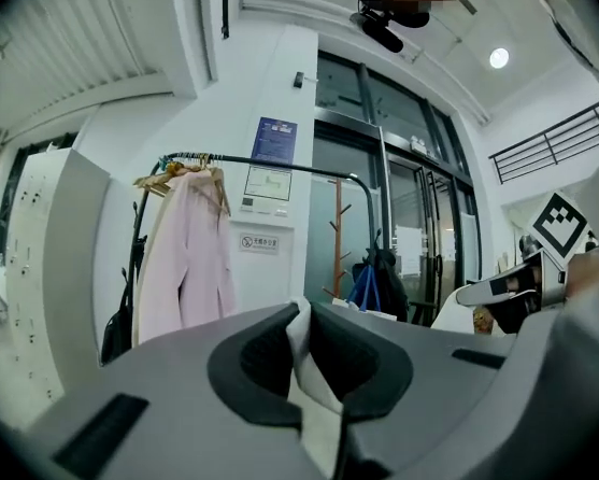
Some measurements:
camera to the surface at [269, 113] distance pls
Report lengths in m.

It's about 1.072 metres away.

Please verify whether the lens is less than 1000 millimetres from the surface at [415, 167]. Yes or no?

no

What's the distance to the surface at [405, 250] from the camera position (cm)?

169.3 centimetres or so.

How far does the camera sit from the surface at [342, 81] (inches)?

75.7 inches or so.

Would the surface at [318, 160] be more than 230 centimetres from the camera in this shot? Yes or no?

no

